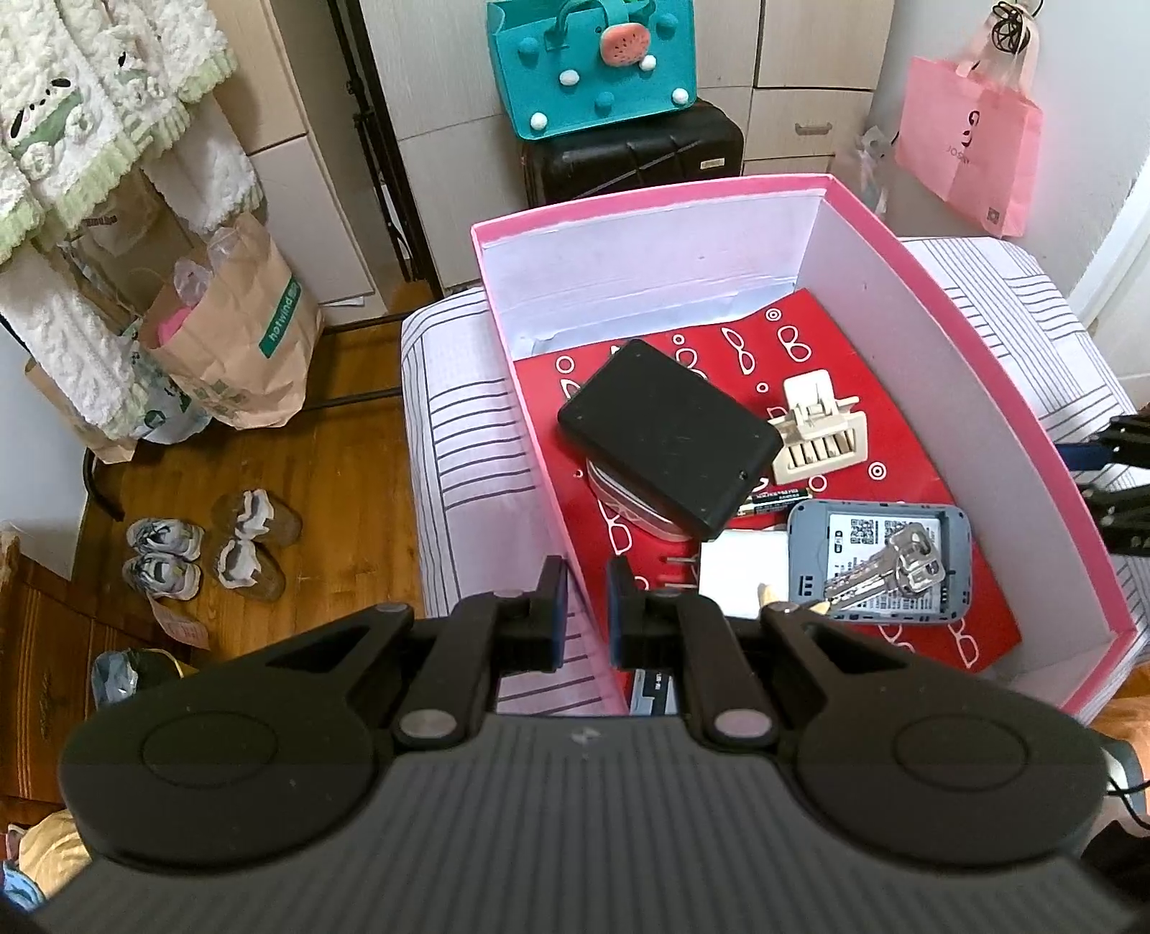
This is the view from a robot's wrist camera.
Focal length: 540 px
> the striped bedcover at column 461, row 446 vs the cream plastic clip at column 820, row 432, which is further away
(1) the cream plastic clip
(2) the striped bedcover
2
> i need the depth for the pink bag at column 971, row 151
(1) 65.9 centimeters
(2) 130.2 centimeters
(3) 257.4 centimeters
1
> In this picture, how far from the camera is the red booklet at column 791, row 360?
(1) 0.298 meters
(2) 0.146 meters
1
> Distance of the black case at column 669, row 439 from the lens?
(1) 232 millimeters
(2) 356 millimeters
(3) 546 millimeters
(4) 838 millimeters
1
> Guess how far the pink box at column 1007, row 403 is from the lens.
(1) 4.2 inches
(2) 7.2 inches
2
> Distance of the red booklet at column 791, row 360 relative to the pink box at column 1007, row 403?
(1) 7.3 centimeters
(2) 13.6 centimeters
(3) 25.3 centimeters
2
